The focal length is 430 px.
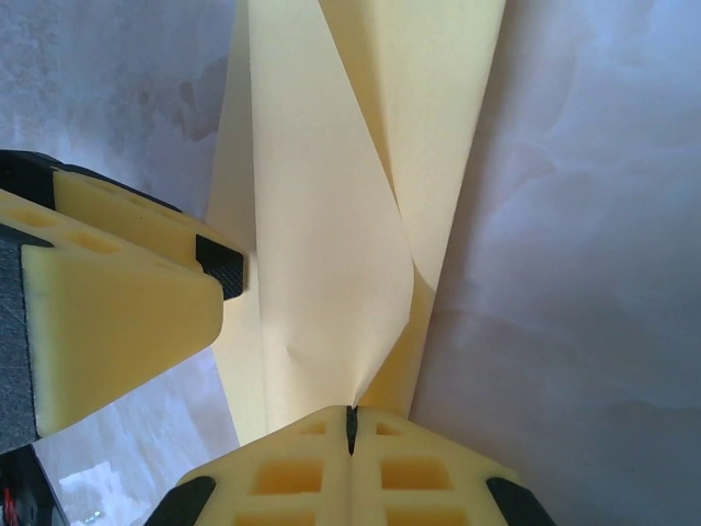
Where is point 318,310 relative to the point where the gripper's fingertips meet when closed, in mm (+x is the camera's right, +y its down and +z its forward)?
(-9, -24, 16)

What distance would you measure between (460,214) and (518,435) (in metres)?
0.044

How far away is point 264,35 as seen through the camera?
112mm

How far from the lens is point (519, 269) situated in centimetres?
8.0

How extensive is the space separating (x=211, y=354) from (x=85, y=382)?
0.247 ft

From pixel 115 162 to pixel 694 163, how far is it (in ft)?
0.707

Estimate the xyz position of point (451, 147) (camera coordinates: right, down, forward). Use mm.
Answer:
(20, -24, 85)

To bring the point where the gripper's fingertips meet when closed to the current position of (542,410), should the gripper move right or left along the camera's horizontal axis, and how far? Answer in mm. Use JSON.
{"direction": "right", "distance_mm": 35}

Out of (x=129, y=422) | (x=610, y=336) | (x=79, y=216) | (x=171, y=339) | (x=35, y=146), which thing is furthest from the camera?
(x=35, y=146)

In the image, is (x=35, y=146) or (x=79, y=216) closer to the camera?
(x=79, y=216)

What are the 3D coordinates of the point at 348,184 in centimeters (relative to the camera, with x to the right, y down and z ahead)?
(0.0, -1.9, 10.0)

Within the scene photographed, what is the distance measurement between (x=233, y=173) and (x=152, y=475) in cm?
14.5

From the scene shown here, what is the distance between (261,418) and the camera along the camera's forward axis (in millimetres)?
135

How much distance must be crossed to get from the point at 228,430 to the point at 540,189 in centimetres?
12.7

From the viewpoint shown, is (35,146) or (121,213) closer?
(121,213)

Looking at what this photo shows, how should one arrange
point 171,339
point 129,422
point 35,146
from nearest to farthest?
point 171,339 → point 129,422 → point 35,146

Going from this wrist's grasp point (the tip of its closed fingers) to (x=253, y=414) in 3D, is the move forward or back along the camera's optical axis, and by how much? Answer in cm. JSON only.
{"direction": "forward", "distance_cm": 4.5}

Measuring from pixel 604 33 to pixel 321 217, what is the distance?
0.066 meters

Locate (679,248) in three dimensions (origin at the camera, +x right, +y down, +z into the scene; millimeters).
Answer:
(49, -3, 64)

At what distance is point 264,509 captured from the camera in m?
0.058

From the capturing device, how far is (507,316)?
0.269 ft

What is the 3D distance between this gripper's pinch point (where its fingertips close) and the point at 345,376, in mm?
15

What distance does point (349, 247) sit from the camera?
0.101 metres

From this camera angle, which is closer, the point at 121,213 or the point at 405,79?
the point at 405,79

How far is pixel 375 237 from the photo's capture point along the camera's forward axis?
97 mm

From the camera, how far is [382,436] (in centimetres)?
7.7

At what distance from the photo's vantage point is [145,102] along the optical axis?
0.177 m
